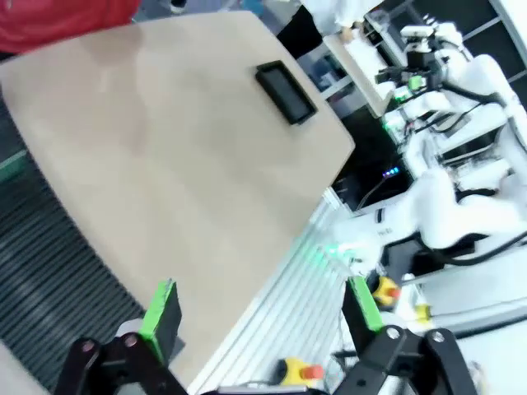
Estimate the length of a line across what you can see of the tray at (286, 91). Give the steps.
Actual size ≈ 19.1 cm
Opposite edges: (264, 63), (306, 120)
Apparent size = √((306 - 264)² + (120 - 63)²) = 71 px
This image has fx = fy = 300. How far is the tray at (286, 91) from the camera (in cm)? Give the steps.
Depth = focal length · actual size / apparent size = 300 · 19.1 / 71 = 80.7 cm
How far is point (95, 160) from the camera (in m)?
0.392
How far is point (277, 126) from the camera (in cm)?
71.8
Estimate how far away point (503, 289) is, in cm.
208.8
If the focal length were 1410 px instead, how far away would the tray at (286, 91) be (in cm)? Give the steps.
Depth = focal length · actual size / apparent size = 1410 · 19.1 / 71 = 379.3 cm
